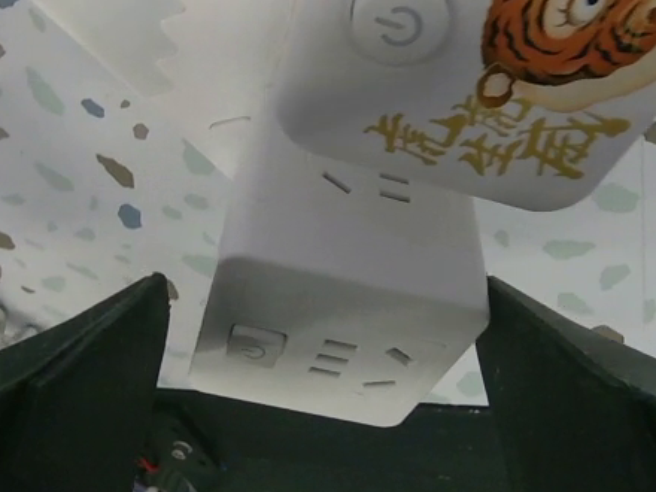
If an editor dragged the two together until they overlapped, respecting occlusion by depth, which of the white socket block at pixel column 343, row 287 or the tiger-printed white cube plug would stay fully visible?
the tiger-printed white cube plug
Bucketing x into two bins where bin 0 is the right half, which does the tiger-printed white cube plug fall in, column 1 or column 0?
column 0
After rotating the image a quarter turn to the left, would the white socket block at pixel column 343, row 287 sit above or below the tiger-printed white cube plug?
below
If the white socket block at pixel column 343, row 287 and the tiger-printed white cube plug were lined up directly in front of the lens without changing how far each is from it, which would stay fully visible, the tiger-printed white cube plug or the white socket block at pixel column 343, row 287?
the tiger-printed white cube plug
